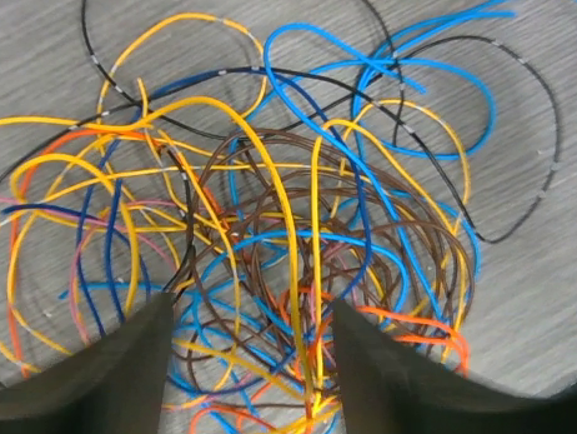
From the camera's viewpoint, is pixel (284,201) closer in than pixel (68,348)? yes
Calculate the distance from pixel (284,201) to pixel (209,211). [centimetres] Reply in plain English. I get 3.8cm.
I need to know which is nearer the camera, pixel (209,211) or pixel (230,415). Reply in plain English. Pixel (209,211), it seems.
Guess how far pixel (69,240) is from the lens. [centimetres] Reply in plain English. Approximately 20.0cm.
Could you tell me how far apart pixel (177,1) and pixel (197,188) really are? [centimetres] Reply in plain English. I'd say 7.3cm.
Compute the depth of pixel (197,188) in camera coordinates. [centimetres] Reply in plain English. Close to 19.0cm.
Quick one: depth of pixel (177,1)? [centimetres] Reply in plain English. Estimated at 19.3cm.
